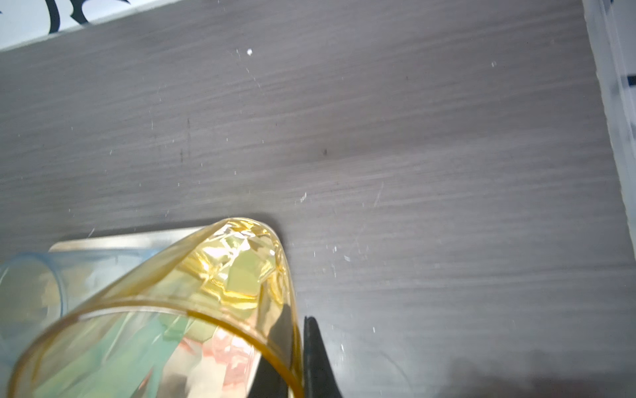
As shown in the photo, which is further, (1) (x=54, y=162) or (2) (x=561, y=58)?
(1) (x=54, y=162)

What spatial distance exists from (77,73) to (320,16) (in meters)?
0.43

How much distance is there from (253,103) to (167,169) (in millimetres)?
160

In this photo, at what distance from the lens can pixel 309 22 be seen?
316 millimetres

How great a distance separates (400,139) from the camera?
0.28 metres

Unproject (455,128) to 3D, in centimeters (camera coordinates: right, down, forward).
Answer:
(17.5, -8.0, 26.6)

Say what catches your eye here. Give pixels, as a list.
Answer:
- yellow glass [207,293]

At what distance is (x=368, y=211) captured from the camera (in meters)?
0.28

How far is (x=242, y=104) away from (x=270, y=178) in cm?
11.1

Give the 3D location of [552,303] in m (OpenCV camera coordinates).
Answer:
(0.255, 0.100, 0.232)

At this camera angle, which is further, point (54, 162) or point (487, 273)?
point (54, 162)

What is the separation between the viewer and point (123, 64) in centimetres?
37.1

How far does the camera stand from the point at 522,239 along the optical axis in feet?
0.80

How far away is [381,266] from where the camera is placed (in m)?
0.27

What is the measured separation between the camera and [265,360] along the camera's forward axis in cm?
7.3

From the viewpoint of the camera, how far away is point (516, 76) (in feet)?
0.85

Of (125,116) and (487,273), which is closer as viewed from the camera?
(487,273)

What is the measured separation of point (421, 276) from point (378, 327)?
0.249 ft
